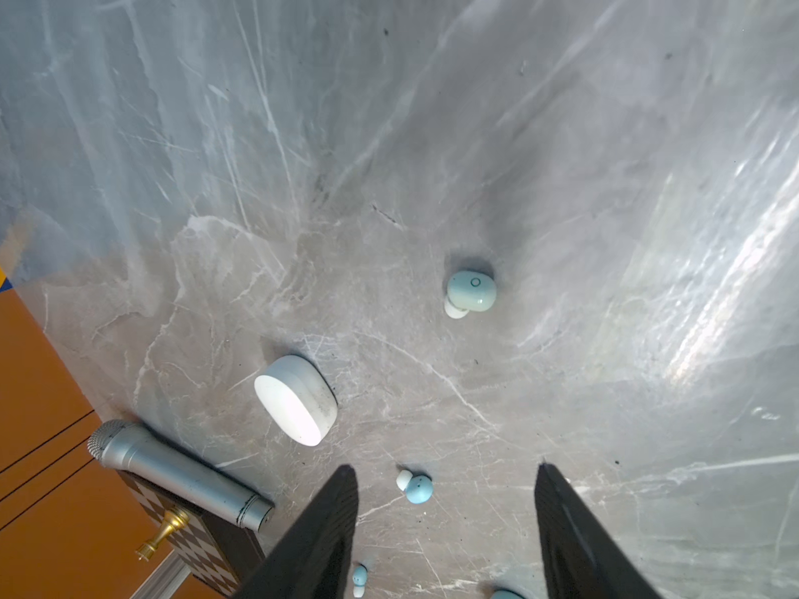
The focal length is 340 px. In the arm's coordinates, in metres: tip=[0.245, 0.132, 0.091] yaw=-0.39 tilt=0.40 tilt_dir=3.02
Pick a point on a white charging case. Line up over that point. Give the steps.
White charging case: at (295, 396)
Where the gripper would land: (506, 315)
Offset right in the picture ≈ -0.118 m
Offset up in the picture ≈ -0.071 m
Picture right, in the arm's axes = (cos(yaw), sin(yaw)) = (cos(-0.39), sin(-0.39)) = (0.925, -0.380)
Picture up, in the arm's axes = (-sin(yaw), cos(yaw)) = (0.380, 0.925)
Move = offset right × picture right + offset up × picture up = -0.118 × (0.925, -0.380) + (-0.071) × (0.380, 0.925) = (-0.136, -0.021) m
Target = tip + move = (0.245, 0.132) + (-0.136, -0.021) = (0.109, 0.111) m
Distance to move = √((-0.136)² + (-0.021)²) = 0.138 m
Already lined up (within 0.02 m)? 0.138 ≥ 0.02, so no
